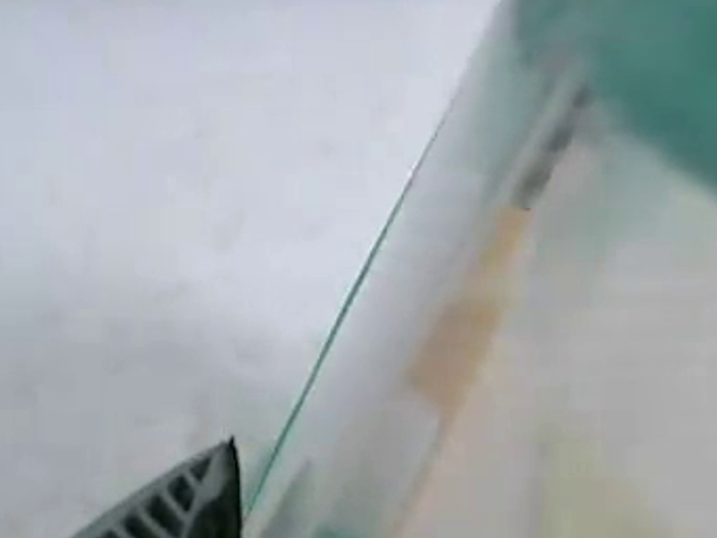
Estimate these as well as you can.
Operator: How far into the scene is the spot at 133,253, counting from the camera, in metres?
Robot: 0.301 m
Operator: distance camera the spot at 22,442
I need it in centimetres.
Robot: 25.0 cm
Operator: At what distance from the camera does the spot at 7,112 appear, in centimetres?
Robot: 33.5 cm
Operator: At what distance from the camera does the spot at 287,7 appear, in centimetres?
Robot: 40.6 cm
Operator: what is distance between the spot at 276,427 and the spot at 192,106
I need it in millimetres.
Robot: 142 mm
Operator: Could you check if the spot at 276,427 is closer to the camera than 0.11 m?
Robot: No
